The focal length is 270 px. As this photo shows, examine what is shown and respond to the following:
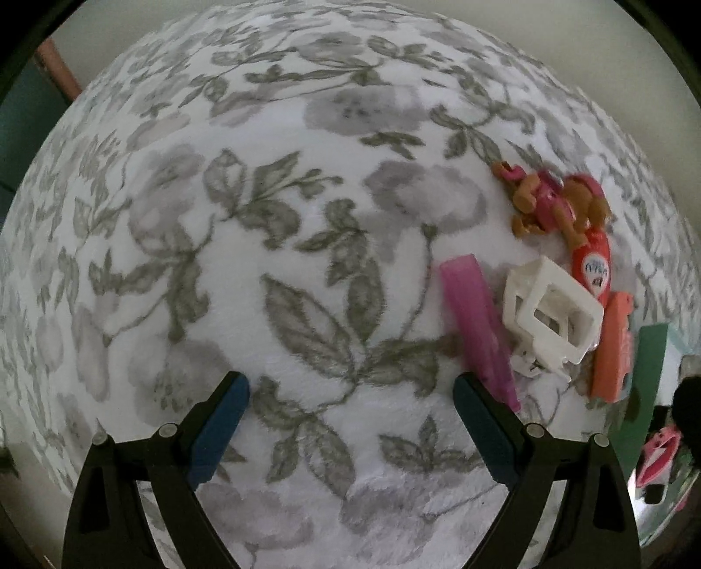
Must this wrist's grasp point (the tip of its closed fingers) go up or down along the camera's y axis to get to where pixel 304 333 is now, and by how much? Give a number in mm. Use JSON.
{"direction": "up", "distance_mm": 21}

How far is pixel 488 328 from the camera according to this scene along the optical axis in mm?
108

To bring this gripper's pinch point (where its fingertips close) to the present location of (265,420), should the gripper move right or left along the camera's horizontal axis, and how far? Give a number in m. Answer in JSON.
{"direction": "left", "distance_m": 0.038}

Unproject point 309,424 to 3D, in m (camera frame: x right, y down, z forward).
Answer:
(-0.018, 0.055, 0.110)

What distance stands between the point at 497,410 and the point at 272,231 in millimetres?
123

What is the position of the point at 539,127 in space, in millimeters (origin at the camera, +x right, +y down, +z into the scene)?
(146, -134, 136)

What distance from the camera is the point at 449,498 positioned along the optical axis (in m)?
0.104

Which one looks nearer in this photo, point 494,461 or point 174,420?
point 494,461

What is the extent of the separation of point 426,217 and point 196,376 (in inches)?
5.43

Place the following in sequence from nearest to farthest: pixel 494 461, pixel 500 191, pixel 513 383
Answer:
pixel 494 461 < pixel 513 383 < pixel 500 191

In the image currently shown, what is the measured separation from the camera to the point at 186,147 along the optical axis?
12.9 cm

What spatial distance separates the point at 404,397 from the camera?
11.3cm

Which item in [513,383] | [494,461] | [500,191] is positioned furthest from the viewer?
[500,191]

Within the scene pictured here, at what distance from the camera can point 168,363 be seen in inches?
4.40

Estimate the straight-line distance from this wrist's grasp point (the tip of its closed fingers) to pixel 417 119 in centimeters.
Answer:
15.4

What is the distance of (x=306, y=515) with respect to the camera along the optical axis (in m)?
0.101

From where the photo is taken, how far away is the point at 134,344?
11.2 centimetres

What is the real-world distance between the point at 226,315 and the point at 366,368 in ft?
0.226

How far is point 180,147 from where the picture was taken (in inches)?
5.09

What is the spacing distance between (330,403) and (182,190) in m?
0.143

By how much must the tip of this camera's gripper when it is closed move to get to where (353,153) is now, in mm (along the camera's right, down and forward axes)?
(2, -115, 1)

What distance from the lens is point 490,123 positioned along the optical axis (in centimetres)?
13.8

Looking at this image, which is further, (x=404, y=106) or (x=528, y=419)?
(x=404, y=106)

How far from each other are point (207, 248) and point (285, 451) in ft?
0.346

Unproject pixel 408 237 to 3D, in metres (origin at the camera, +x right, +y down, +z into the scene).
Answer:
(0.028, -0.030, 0.124)
